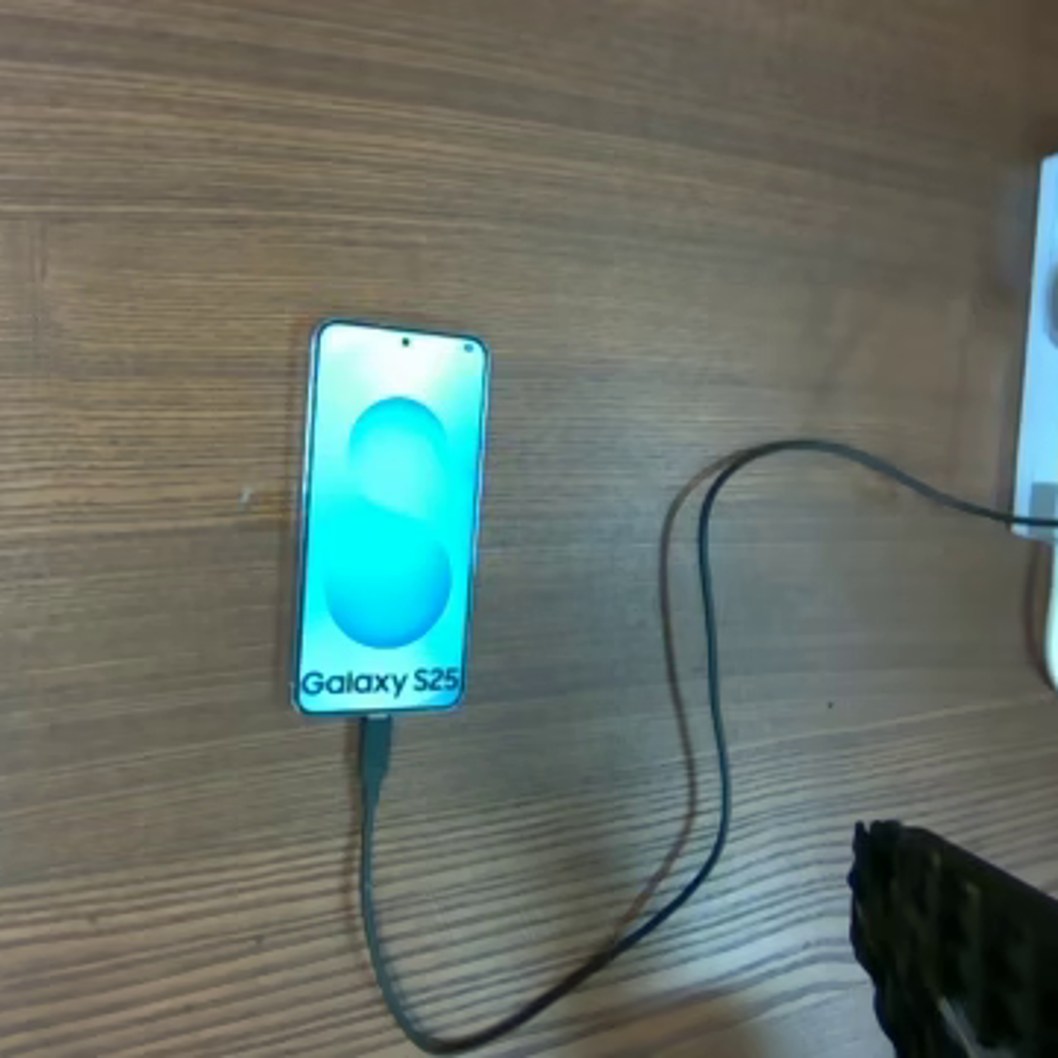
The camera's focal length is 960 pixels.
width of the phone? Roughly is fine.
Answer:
7 centimeters
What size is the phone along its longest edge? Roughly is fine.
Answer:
14 centimeters
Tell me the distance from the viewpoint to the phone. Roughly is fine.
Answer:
36 centimeters
